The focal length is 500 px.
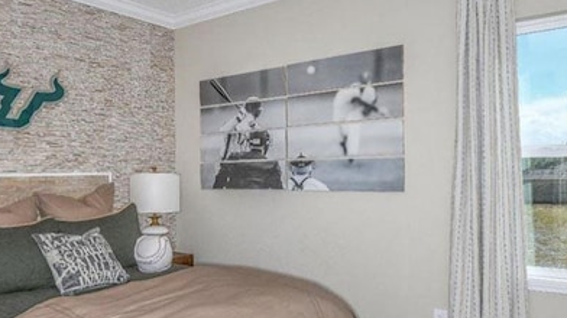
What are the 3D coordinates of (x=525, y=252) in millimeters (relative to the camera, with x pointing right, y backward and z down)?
(1350, -3046, 535)

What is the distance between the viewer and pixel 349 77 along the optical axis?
3650mm

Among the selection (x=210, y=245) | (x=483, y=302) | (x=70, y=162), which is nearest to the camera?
(x=483, y=302)

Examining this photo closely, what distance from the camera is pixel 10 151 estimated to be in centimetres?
327

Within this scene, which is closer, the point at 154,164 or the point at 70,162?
the point at 70,162

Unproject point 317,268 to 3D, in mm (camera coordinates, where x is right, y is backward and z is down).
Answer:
(242, -3760, 812)

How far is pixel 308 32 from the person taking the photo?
12.6 feet

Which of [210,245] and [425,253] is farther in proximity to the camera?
[210,245]

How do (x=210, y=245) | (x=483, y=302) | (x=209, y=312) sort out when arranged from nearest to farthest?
1. (x=209, y=312)
2. (x=483, y=302)
3. (x=210, y=245)

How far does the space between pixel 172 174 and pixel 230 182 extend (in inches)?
19.4

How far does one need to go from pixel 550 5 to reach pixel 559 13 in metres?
0.07

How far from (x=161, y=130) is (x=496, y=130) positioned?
271 centimetres

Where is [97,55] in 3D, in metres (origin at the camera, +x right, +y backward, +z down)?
(-1.49, -3.92, -0.83)

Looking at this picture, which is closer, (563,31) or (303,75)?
(563,31)

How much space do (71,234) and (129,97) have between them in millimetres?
1678

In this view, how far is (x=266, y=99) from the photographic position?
403cm

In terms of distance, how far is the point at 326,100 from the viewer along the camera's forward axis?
373cm

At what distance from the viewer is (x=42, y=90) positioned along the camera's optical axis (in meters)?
3.49

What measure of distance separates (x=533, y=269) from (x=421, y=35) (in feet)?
5.19

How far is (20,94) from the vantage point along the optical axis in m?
3.36

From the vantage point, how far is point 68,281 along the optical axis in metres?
2.52

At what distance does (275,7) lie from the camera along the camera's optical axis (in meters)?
4.01

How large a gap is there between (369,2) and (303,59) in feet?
1.96
